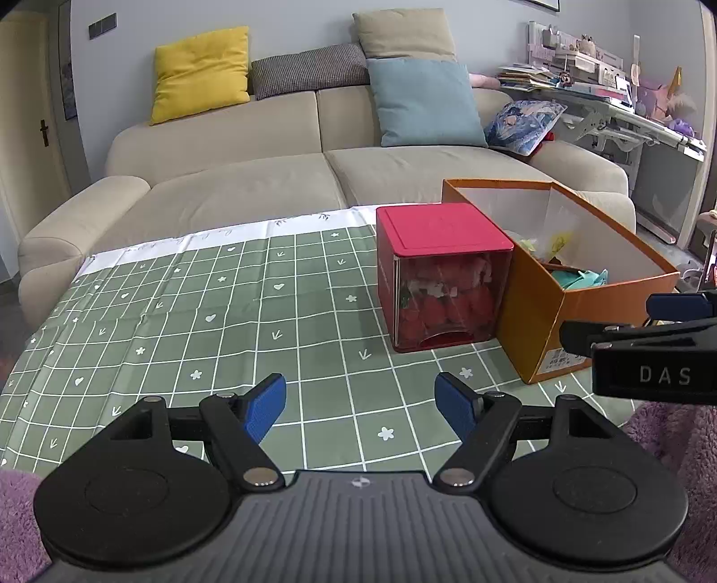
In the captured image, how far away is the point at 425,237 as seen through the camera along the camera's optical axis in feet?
0.973

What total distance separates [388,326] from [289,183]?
59.4 centimetres

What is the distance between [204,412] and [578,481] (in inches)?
3.75

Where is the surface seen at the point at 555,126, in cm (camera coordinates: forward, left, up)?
(127.1, -95.6, 84.7)

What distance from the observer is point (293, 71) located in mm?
1090

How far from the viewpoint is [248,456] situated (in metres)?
0.067

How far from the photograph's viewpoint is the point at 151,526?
1.53 inches

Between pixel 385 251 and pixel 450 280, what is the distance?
0.070 m

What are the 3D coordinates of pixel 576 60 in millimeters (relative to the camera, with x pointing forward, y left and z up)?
(1088, -1087, 1205)

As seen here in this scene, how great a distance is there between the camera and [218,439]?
0.072 meters

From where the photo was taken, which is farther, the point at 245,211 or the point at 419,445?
the point at 245,211

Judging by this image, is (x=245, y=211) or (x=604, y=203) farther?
(x=604, y=203)

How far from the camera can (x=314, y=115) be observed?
1.153 metres

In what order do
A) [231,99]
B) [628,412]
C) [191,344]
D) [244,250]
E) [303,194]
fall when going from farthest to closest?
[231,99] → [303,194] → [244,250] → [191,344] → [628,412]

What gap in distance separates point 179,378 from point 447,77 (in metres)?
1.343

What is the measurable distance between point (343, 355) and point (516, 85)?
1.568 m

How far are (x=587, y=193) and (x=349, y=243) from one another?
81.9 cm

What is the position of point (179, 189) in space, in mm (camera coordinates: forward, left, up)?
(900, 570, 347)

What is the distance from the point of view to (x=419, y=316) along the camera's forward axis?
320mm

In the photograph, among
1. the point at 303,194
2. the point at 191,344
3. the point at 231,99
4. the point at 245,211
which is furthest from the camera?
the point at 231,99

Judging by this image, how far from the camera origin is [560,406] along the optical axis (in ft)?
0.266

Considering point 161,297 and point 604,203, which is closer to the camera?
point 161,297

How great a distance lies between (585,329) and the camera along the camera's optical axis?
0.446ft
